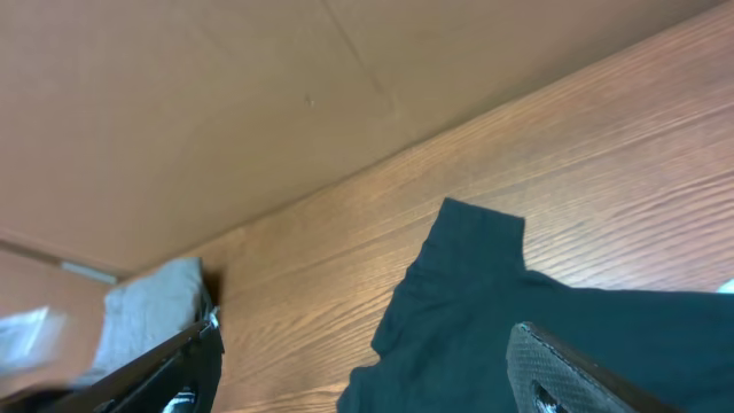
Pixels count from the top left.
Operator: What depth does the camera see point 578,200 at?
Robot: I'd estimate 49.0 cm.
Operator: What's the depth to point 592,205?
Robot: I'd say 47.8 cm.
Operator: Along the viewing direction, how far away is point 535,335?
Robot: The camera is 8.2 cm from point 535,335.
